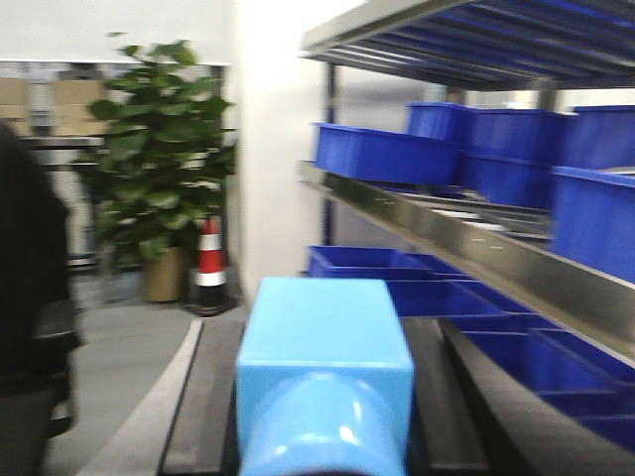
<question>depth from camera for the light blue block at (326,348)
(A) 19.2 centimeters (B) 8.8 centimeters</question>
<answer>B</answer>
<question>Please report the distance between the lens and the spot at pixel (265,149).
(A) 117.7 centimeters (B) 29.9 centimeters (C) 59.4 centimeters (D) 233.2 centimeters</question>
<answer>D</answer>
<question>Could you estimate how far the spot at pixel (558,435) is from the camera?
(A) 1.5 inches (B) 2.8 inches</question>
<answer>B</answer>
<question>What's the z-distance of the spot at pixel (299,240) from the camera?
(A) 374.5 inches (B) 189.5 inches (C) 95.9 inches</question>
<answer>C</answer>
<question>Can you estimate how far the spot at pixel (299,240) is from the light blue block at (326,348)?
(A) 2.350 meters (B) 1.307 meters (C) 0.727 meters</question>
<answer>A</answer>
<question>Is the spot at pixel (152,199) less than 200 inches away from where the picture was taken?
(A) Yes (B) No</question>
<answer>A</answer>
